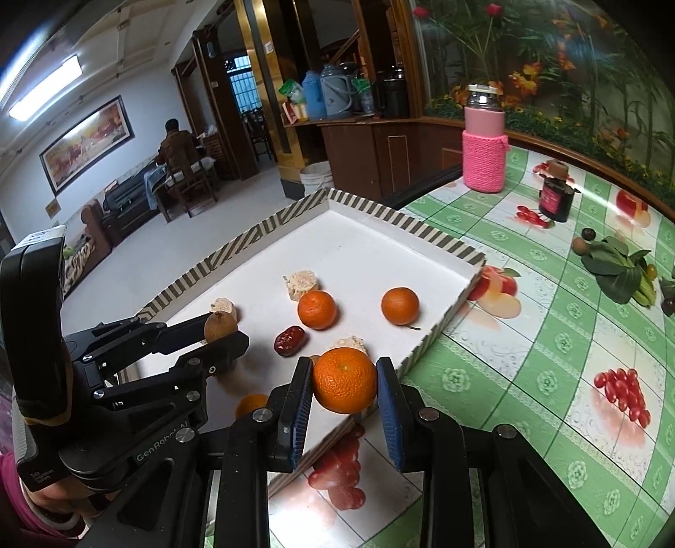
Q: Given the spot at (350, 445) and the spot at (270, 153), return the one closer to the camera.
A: The spot at (350, 445).
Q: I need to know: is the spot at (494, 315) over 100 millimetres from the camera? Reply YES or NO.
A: YES.
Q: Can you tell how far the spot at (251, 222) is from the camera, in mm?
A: 2108 millimetres.
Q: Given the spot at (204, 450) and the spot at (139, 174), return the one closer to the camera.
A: The spot at (204, 450).
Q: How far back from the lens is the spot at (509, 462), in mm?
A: 50 millimetres.
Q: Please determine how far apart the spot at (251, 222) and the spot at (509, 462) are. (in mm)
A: 2326 millimetres.
